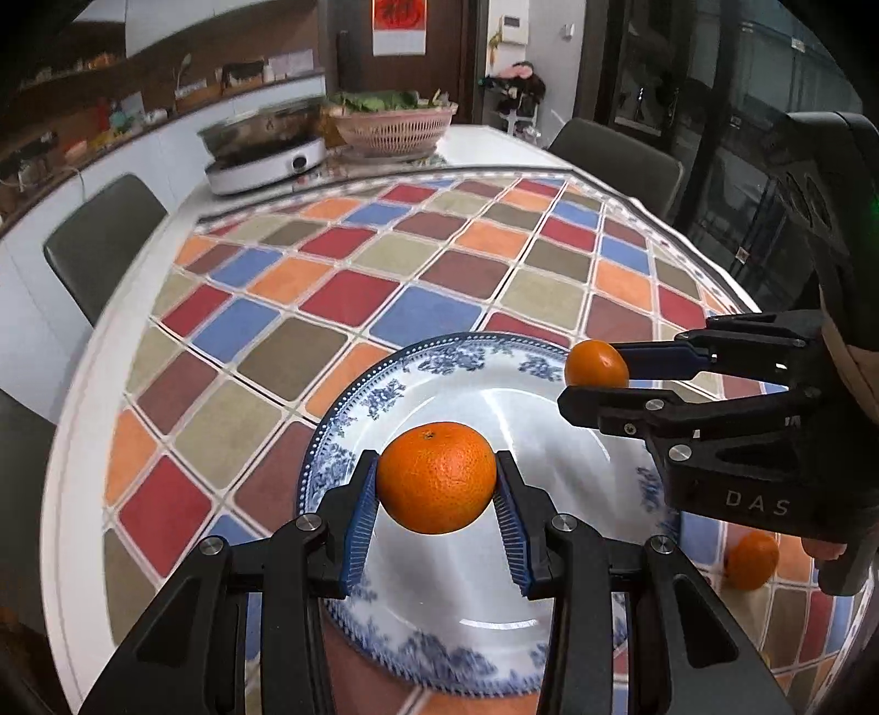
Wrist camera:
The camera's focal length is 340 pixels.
From this photo, how wide is the larger orange at (434,475)?
A) 0.7 cm
B) 3.7 cm
C) 1.3 cm
D) 2.1 cm
B) 3.7 cm
Of the two, the blue-and-white plate at (438,609) and the larger orange at (434,475), which is closest to the camera?
A) the blue-and-white plate
B) the larger orange
B) the larger orange
